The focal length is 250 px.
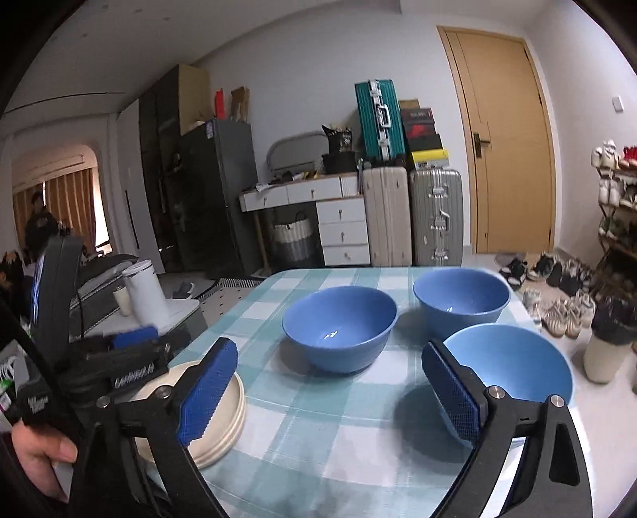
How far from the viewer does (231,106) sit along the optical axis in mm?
1881

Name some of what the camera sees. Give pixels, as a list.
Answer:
- white cup [605,354]

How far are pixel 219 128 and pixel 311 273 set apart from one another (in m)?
1.696

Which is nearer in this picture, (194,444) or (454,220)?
(194,444)

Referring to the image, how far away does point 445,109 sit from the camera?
1492 mm

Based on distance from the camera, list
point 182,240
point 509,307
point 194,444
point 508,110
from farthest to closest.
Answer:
point 182,240, point 508,110, point 509,307, point 194,444

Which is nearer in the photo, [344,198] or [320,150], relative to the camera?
[344,198]

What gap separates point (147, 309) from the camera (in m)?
0.696

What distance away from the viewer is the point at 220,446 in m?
0.208

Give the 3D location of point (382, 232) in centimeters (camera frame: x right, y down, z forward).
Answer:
(35.4, -29.1, 160.1)

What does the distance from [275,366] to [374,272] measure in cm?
41.0

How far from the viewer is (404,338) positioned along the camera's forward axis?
1.300 feet

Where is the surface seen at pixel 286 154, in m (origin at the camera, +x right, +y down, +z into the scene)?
(-0.389, -1.078, 1.964)

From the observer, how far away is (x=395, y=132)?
136.3 cm

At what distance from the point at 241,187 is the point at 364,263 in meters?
1.246

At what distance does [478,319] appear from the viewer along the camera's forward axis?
0.287 m

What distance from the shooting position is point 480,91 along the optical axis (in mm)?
1311

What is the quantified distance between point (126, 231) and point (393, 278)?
10.793 ft
